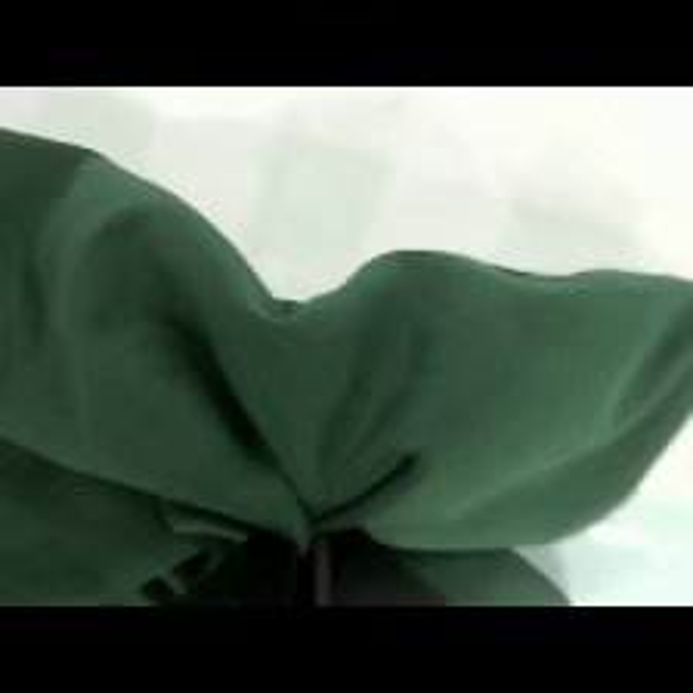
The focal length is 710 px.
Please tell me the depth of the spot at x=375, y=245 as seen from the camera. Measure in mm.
Depth: 235 mm.

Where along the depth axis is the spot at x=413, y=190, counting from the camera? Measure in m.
About 0.228 m.

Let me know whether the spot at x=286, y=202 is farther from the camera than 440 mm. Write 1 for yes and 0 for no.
0

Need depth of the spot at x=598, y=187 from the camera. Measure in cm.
Depth: 22.0 cm.

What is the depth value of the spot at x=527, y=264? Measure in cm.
Estimated at 23.0 cm.

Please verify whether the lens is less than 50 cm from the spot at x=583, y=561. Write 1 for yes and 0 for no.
1

